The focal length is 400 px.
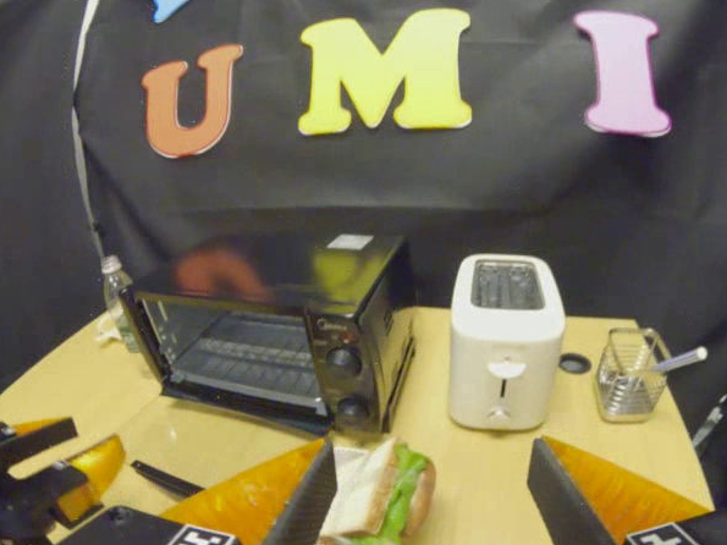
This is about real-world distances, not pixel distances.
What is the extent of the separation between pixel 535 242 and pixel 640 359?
34.9 cm

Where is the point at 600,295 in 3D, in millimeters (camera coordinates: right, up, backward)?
(460, -46, -666)

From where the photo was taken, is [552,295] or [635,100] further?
[635,100]

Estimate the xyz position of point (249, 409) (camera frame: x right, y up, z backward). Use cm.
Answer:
(-14.5, -18.9, -44.5)

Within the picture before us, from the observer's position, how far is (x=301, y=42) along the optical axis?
26.96 inches

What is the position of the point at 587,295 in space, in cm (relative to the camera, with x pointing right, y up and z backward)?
(43.4, -4.6, -67.7)

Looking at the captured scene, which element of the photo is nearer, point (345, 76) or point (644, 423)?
point (644, 423)

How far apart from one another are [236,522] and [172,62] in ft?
3.478

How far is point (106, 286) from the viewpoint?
20.07 inches

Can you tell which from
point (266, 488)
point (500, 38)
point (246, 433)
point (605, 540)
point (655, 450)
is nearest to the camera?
point (605, 540)

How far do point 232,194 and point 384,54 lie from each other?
0.474 m

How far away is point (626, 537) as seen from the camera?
5.5 cm

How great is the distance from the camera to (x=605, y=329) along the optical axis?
23.62 inches

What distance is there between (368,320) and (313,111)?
567mm

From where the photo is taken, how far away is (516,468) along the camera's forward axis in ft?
1.140

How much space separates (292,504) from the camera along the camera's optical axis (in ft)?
0.309

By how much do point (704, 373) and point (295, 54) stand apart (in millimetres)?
1213

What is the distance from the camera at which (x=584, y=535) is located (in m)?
0.066

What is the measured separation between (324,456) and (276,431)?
352mm

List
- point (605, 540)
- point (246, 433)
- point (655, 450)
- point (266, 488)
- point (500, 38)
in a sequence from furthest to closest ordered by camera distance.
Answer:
point (500, 38) > point (246, 433) > point (655, 450) > point (266, 488) > point (605, 540)

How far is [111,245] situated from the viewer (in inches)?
40.09

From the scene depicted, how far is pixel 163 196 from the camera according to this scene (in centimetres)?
90.9

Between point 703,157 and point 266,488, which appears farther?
point 703,157
